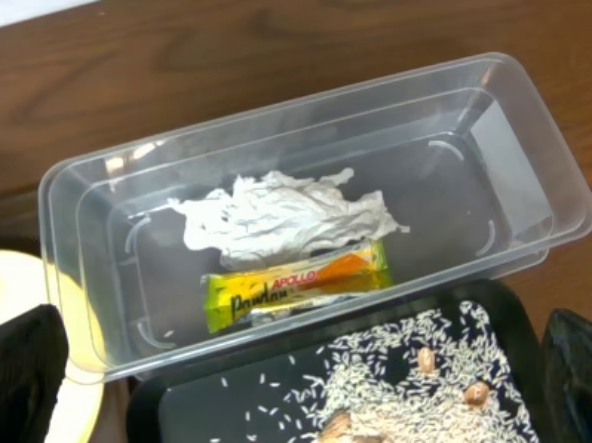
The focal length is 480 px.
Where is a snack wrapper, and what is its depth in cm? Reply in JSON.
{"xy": [252, 295], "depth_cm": 33.8}
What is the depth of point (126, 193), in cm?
34.5
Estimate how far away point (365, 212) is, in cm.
36.2
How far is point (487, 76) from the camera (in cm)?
34.1
